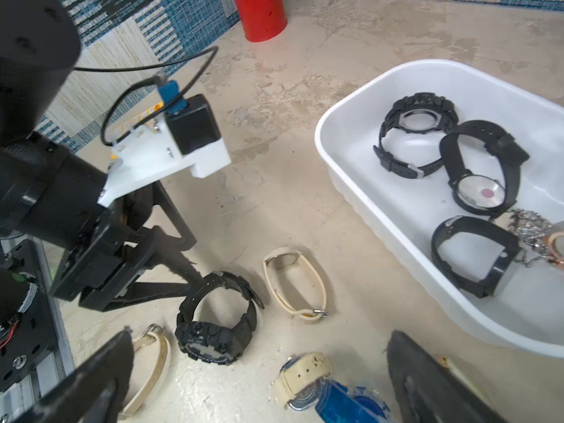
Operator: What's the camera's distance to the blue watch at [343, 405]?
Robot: 0.158 meters
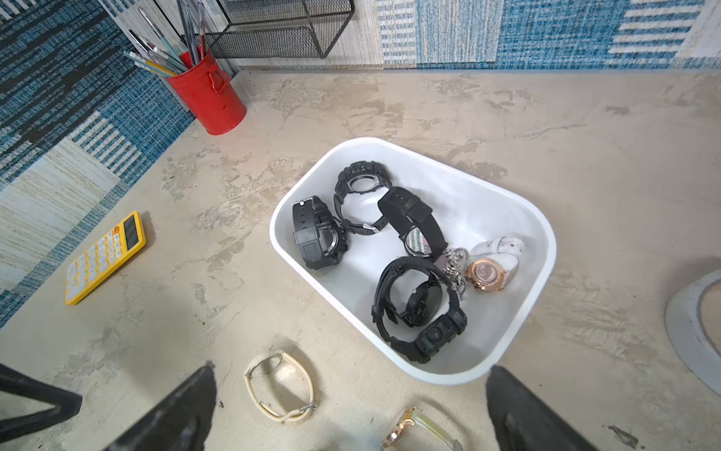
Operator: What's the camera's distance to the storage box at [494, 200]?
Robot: 0.258 meters
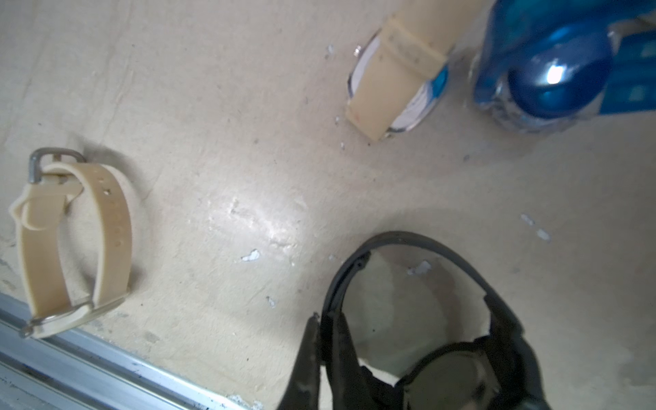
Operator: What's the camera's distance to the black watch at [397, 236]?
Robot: 0.106 meters
